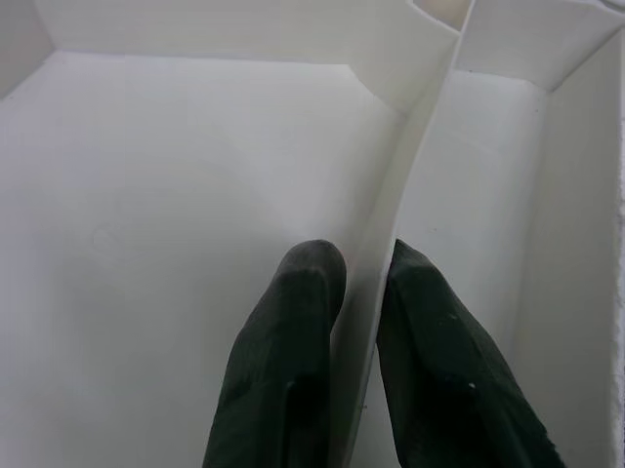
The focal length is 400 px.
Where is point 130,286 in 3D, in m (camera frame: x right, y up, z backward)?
(-0.054, -0.016, -0.112)

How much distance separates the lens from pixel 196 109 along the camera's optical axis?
149 mm

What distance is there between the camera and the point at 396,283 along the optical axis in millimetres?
73

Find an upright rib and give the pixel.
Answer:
(389, 197)

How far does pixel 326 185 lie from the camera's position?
13.4 cm

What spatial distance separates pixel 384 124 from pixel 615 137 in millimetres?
72

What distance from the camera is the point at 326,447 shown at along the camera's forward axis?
0.203ft

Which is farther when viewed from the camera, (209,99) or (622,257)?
(209,99)

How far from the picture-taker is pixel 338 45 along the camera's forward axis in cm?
15.0

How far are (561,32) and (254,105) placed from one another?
118 mm

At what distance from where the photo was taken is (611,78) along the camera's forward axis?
131mm

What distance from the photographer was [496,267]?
12.5cm

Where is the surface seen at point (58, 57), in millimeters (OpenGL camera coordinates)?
(-108, 74, -161)

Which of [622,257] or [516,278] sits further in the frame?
[516,278]

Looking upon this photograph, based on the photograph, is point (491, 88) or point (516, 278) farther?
point (491, 88)

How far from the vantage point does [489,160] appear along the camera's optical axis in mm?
146

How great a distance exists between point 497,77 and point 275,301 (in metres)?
0.147
